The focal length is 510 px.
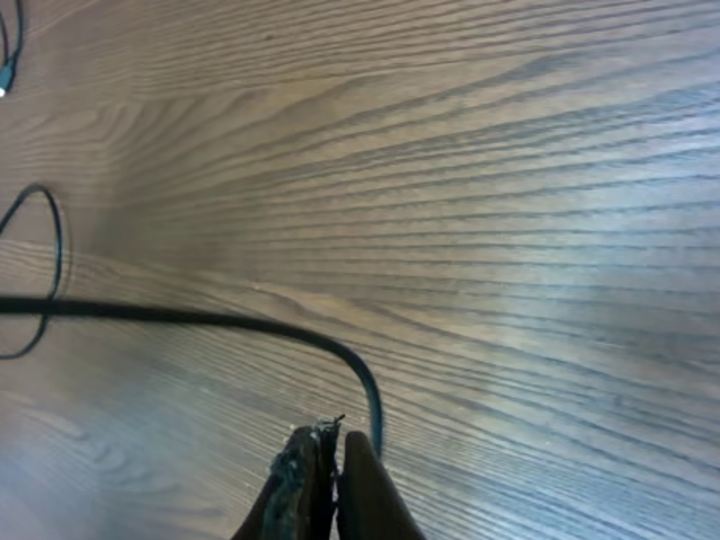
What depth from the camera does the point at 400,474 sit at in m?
0.27

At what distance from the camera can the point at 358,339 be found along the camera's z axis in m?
0.28

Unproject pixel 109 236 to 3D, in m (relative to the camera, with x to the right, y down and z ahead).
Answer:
(-0.207, -0.028, 0.411)

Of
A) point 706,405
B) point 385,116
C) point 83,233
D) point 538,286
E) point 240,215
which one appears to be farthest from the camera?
point 83,233

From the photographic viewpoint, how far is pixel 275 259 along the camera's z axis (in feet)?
1.01

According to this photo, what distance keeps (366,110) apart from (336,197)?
0.05m

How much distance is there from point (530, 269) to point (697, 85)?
0.298 feet

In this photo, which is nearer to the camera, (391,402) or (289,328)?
(391,402)

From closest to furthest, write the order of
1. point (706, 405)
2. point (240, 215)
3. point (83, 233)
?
point (706, 405), point (240, 215), point (83, 233)

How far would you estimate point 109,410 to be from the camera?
422 millimetres

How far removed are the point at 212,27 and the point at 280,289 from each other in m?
0.18

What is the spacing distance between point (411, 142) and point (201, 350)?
20.6 centimetres

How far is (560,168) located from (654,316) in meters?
0.07

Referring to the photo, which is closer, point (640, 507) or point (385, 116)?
point (640, 507)

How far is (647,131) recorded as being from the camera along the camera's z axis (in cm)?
20.0

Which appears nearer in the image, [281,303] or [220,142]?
[281,303]

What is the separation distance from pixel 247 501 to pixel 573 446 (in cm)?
21.5

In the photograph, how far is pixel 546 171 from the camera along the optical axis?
8.69 inches

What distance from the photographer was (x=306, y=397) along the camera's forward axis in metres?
0.30

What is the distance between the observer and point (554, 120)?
0.716 feet

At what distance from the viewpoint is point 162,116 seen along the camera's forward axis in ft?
1.20

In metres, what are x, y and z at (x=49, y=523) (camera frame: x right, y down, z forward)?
(-0.311, 0.254, 0.495)

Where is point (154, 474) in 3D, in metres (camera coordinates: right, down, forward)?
(-0.160, 0.160, 0.390)
